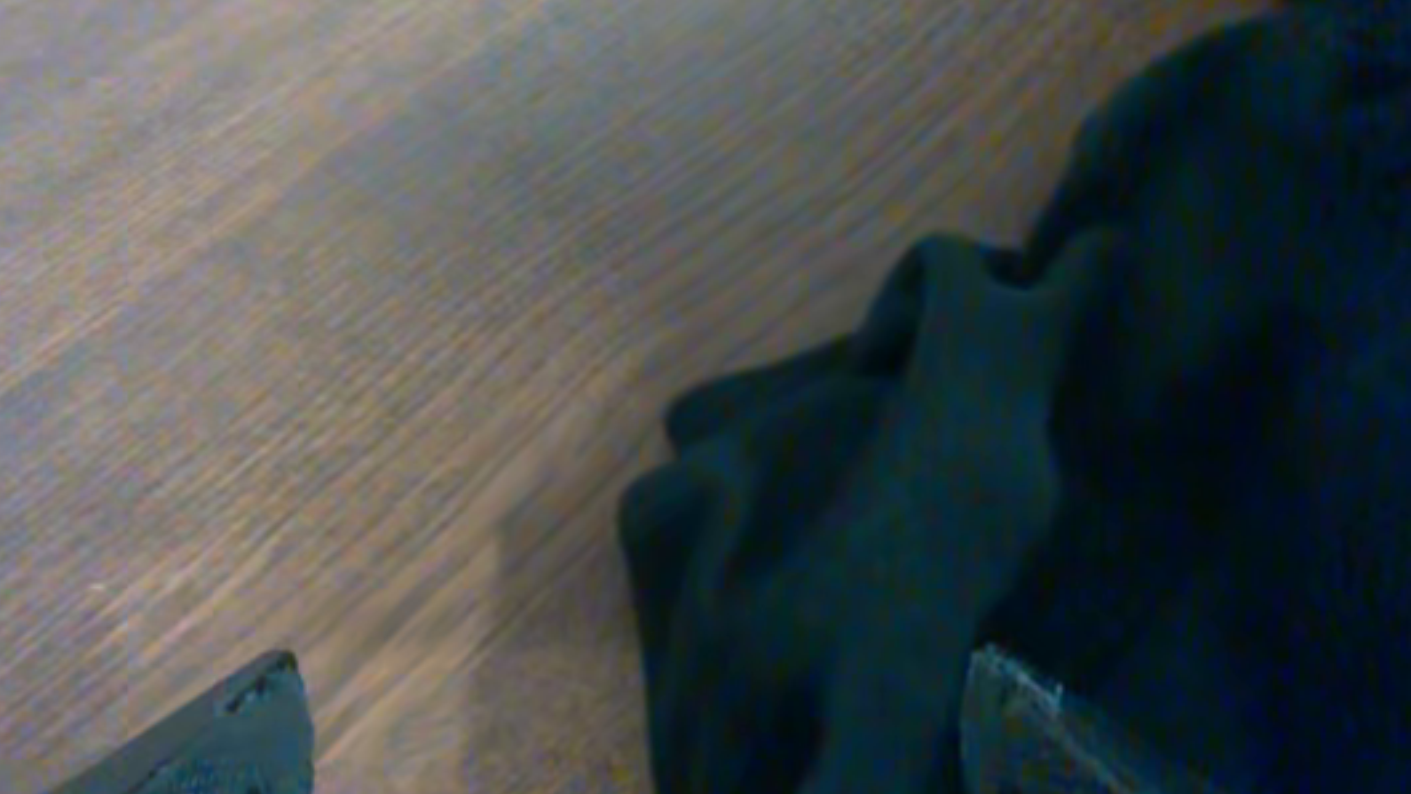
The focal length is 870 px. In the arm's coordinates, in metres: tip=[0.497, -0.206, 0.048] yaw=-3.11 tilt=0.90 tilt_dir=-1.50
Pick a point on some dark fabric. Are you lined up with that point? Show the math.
Dark fabric: at (1122, 464)
Going straight down, the gripper lands at: (647, 725)
Gap right in the picture: about 0.082 m
Gap up in the picture: about 0.042 m
Picture right, in the arm's axes = (cos(yaw), sin(yaw)) = (cos(-3.11), sin(-3.11)) = (-1.000, -0.032)
Picture up, in the arm's axes = (-sin(yaw), cos(yaw)) = (0.032, -1.000)
Move = gap right * picture right + gap up * picture up = 0.082 * (-1.000, -0.032) + 0.042 * (0.032, -1.000) = (-0.081, -0.045) m
Goal = tip + move = (0.497, -0.206) + (-0.081, -0.045) = (0.416, -0.251) m
Length of the move = sqrt((-0.081)^2 + (-0.045)^2) = 0.093 m
Lined up (within 0.02 m)? 0.093 >= 0.02, so no
